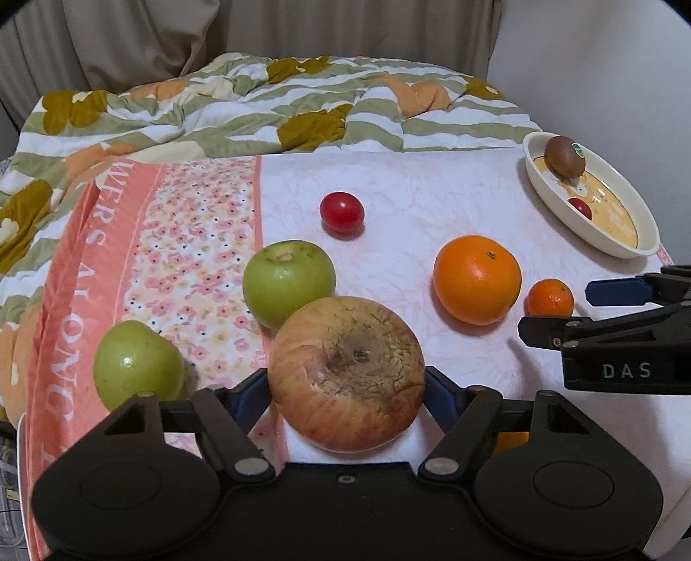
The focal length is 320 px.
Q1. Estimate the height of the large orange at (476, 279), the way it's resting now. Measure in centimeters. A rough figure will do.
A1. 4

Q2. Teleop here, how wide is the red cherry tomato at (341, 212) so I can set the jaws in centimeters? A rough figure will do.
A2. 3

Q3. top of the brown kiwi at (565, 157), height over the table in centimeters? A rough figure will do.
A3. 5

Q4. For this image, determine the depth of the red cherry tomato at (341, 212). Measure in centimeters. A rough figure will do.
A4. 22

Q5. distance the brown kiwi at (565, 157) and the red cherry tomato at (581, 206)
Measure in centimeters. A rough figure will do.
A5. 9

